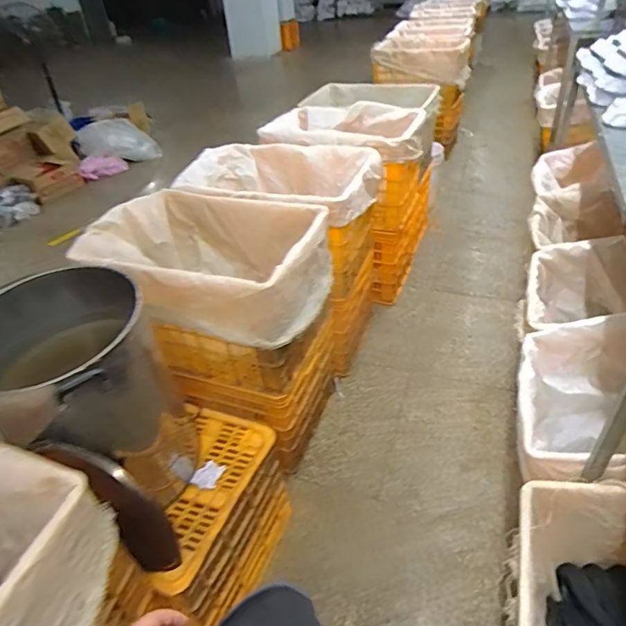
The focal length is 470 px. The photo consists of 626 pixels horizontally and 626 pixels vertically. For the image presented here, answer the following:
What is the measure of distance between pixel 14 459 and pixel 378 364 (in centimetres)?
147.3

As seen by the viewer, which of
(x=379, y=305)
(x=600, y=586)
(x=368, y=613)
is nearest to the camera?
(x=600, y=586)

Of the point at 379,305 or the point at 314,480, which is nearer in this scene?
the point at 314,480

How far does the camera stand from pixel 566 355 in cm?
144.2

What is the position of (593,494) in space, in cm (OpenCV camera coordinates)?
(60.2, 39.1, 100.5)

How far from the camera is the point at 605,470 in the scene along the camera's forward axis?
1.024 m

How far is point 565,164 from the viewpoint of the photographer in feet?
7.859

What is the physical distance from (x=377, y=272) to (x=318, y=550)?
1.282 metres

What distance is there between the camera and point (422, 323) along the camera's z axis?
2276 mm

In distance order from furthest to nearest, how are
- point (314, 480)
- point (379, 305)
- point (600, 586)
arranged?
point (379, 305)
point (314, 480)
point (600, 586)

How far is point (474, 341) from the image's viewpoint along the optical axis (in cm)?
215.8

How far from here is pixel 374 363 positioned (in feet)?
6.710

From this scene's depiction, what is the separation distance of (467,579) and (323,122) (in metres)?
2.062

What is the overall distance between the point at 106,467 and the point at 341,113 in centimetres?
197.9

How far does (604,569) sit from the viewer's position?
1115 millimetres

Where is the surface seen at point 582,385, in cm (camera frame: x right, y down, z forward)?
(80.5, 21.6, 139.6)

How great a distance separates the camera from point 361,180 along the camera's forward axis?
1.634 m

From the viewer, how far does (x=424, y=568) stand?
137.7cm

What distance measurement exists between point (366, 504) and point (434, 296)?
1.234m

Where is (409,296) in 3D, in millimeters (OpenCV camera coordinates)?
(508, -89, 2457)

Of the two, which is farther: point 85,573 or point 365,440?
point 365,440

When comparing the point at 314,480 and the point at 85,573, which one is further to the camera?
the point at 314,480

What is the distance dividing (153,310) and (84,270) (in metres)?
0.252
